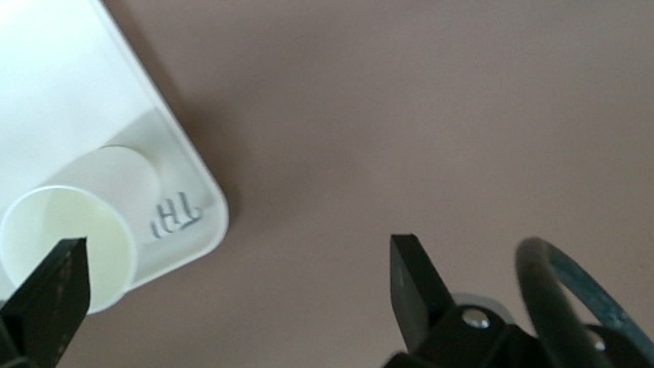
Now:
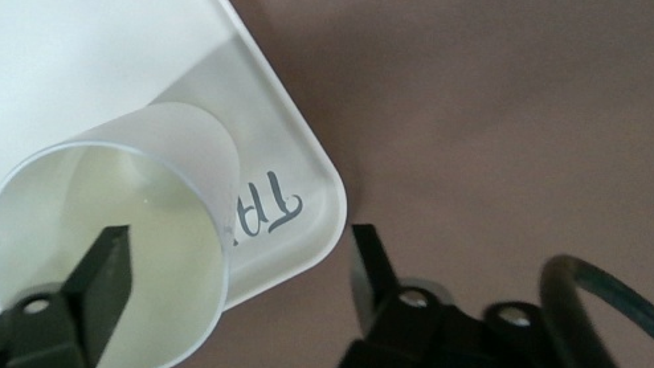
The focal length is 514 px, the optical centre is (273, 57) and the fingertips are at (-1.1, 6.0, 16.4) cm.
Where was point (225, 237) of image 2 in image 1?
[135, 238]
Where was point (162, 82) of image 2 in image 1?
[109, 133]
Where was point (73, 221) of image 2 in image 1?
[50, 223]
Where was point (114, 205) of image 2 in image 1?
[74, 217]
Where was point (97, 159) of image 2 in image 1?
[62, 192]
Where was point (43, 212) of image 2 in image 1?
[32, 221]
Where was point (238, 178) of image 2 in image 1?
[159, 195]
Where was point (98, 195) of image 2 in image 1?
[64, 210]
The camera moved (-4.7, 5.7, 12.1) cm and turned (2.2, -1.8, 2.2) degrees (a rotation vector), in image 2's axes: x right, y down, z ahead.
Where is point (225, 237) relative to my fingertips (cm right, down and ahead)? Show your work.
Same point in image 1: (135, 238)
Lens distortion: small
With the camera's turn undone = (135, 238) rotated by (-2.2, 1.8, -2.2) degrees = (158, 264)
Disparity in x = 158 − 225 = -67 px
Pixels from centre = 158 − 273 = -115 px
Depth = (focal length × move right − pixels from centre × move ahead) ÷ disparity = (514 × (-4.7) − (-115) × 12.1) ÷ (-67) = (-2415.8 − (-1391.5)) ÷ (-67) = -1024.3 ÷ (-67) = 15.3 cm
Right of the camera = (x − centre x) × depth ÷ focal length = (225 − 273) × 15.3 ÷ 514 = -1.4 cm
Down from the camera = (y − centre y) × depth ÷ focal length = (237 − 57) × 15.3 ÷ 514 = 5.4 cm
Offset = (right, down, depth) − fingertips = (-1.4, 5.4, 15.3) − (-1.1, 6.0, 16.4) = (-0.3, -0.6, -1.1) cm
Between the fingers? yes
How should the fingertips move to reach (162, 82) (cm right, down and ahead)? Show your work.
Same point in image 1: (109, 133)
Lens distortion: small
With the camera's turn undone = (109, 133) rotated by (-2.2, 1.8, -2.2) degrees = (129, 158)
Disparity in y = 158 − 82 = 76 px
Pixels from centre = 158 − 57 = 101 px
Depth = (focal length × move down − pixels from centre × move ahead) ÷ disparity = (514 × 5.7 − 101 × 12.1) ÷ 76 = (2929.8 − 1222.1) ÷ 76 = 1707.7 ÷ 76 = 22.5 cm
Right of the camera = (x − centre x) × depth ÷ focal length = (162 − 273) × 22.5 ÷ 514 = -4.9 cm
Down from the camera = (y − centre y) × depth ÷ focal length = (82 − 57) × 22.5 ÷ 514 = 1.1 cm
Offset = (right, down, depth) − fingertips = (-4.9, 1.1, 22.5) − (-1.1, 6.0, 16.4) = (-3.8, -4.9, 6.1) cm
Between the fingers? no
